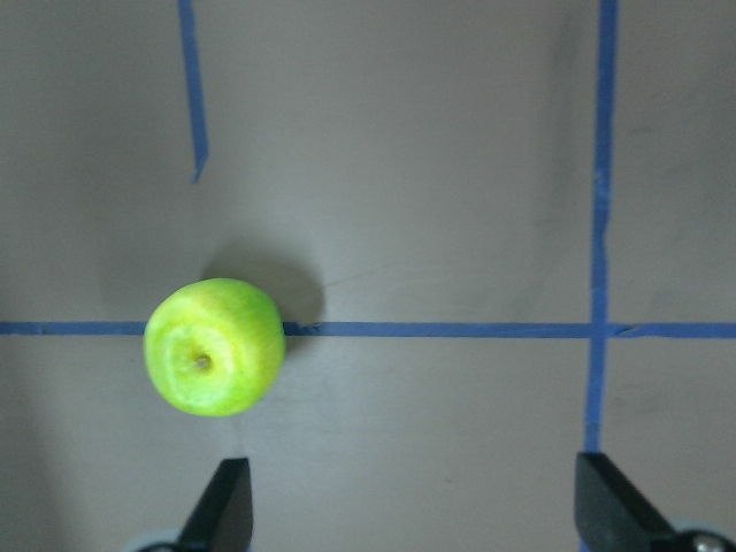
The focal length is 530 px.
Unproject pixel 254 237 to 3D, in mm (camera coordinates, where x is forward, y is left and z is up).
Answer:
(346, 75, 25)

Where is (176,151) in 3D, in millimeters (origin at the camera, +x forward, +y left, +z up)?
(340, 123, 79)

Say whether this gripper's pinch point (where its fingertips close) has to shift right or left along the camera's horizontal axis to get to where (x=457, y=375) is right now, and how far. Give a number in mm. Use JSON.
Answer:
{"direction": "right", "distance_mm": 45}

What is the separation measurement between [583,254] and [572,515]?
17.9cm

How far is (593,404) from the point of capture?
340 mm

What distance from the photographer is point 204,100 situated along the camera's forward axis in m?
0.330

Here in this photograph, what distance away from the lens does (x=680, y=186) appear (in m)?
0.303

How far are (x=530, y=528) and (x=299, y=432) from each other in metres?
0.172

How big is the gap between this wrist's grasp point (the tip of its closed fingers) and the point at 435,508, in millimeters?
239

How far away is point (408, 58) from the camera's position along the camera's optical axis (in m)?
0.308

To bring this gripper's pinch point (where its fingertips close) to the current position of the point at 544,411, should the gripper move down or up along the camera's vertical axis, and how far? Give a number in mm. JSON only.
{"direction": "down", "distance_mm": 30}

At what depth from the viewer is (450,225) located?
1.070 feet

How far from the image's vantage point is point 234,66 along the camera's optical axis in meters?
0.323

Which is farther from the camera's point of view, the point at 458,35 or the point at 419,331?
the point at 419,331

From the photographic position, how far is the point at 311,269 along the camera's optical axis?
1.134ft

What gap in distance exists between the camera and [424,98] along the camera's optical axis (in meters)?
0.312

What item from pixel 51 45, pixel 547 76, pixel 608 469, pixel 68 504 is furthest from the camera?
pixel 68 504

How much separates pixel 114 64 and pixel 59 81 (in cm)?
4.0

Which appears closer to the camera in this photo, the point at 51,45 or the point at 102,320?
the point at 51,45

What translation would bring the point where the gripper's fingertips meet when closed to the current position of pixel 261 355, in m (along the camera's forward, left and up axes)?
(0.147, 0.074, 0.012)

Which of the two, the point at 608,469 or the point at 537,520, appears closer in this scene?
the point at 608,469

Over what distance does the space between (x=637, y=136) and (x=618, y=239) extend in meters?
0.059

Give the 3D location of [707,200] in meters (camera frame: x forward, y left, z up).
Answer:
(0.303, -0.192, 0.043)

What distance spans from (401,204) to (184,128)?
0.475 feet

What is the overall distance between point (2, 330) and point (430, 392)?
313 mm

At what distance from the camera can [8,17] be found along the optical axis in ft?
1.103

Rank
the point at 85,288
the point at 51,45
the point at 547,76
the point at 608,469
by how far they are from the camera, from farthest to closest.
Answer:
the point at 85,288 > the point at 51,45 > the point at 547,76 > the point at 608,469
